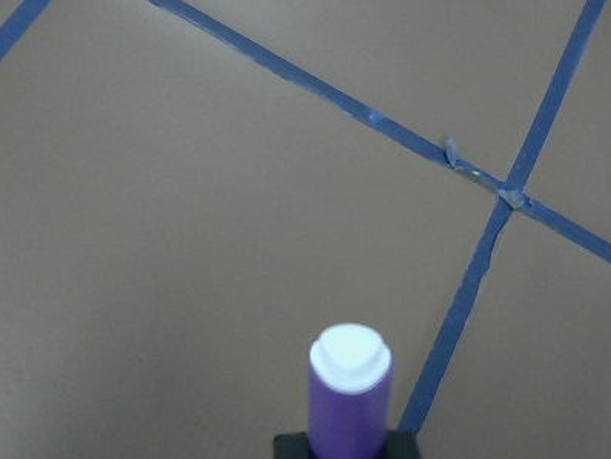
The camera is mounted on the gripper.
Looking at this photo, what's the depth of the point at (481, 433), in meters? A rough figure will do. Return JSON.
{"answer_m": 0.32}
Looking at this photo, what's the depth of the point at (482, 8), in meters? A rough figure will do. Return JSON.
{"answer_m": 0.39}
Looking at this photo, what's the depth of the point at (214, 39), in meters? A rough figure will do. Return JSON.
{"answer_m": 0.35}
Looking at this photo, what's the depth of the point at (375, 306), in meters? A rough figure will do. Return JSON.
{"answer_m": 0.33}
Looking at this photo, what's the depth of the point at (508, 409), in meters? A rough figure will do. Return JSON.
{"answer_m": 0.33}
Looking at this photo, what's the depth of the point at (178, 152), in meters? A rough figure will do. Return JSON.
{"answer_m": 0.33}
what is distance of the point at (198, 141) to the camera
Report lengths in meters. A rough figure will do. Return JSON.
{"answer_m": 0.33}
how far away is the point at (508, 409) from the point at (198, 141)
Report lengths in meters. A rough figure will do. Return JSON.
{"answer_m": 0.19}
